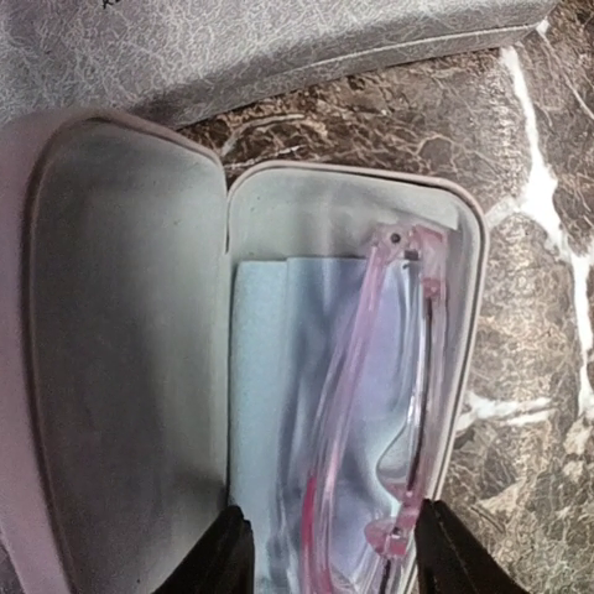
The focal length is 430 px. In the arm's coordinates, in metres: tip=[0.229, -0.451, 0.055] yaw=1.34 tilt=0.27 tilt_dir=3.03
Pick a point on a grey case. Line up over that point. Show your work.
Grey case: at (176, 62)
Where the gripper would land: (338, 465)
Error right in the image: about -0.033 m
Error up in the image: about 0.106 m
Image right, in the arm's axes = (cos(yaw), sin(yaw)) = (cos(1.34), sin(1.34)) = (0.229, 0.973)
Image up, in the arm's axes = (-sin(yaw), cos(yaw)) = (-0.973, 0.229)
Move = error right * image right + error up * image up = -0.033 * (0.229, 0.973) + 0.106 * (-0.973, 0.229) = (-0.111, -0.008) m
New position = tip + move = (0.229, -0.451) + (-0.111, -0.008) = (0.118, -0.459) m
Length of the move = sqrt((-0.111)^2 + (-0.008)^2) = 0.111 m
Lined up before the move (within 0.02 m)? 0.111 >= 0.02, so no
